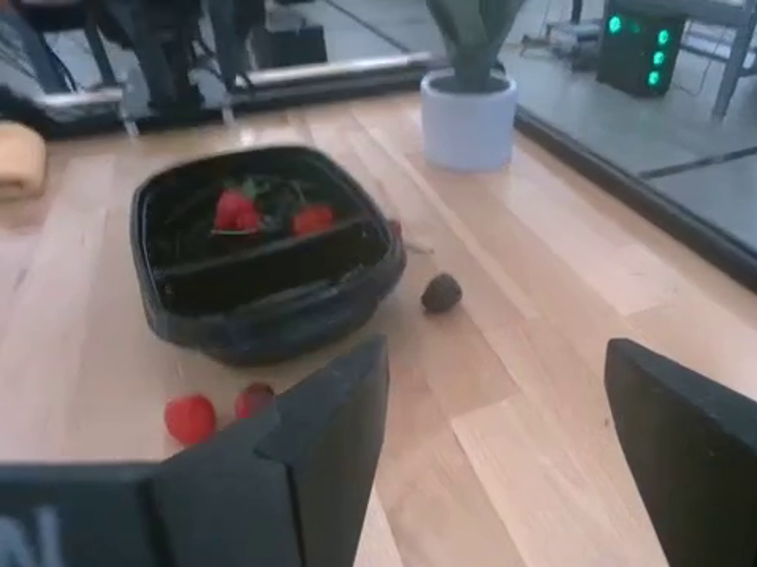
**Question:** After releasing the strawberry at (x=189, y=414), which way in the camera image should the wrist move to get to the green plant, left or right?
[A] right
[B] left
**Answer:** A

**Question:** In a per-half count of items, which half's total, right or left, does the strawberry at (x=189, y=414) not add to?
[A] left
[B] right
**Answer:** B

